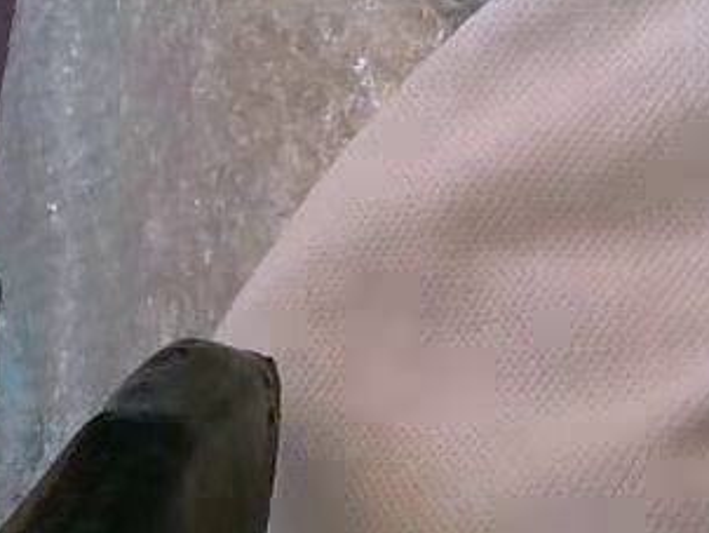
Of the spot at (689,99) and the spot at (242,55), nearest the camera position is the spot at (689,99).
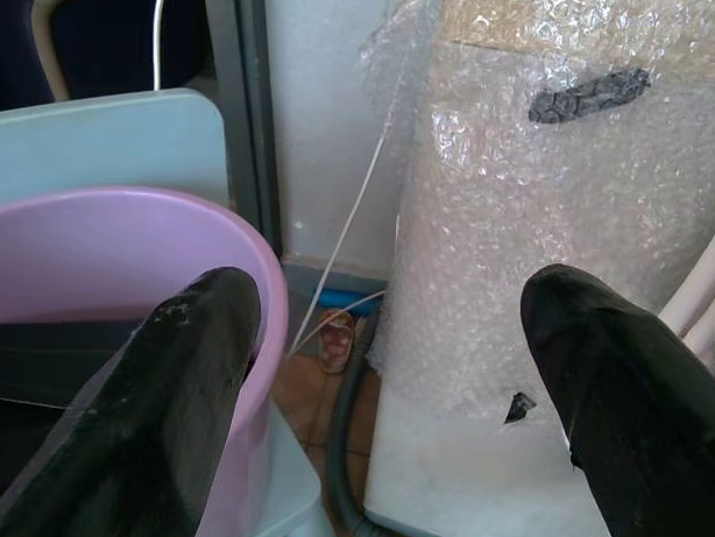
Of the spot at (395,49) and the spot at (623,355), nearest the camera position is the spot at (623,355).
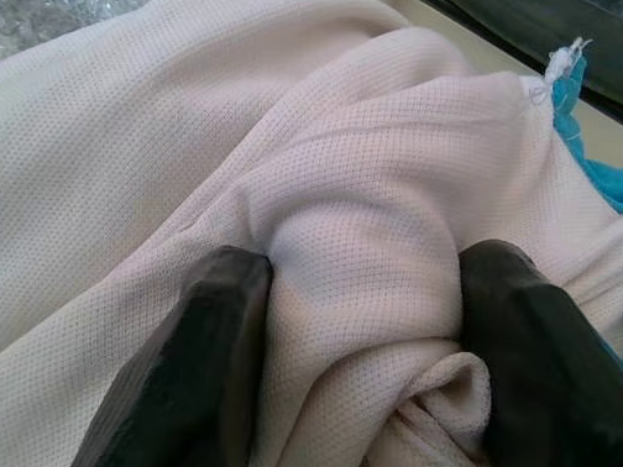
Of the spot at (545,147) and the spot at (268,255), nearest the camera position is the spot at (268,255).
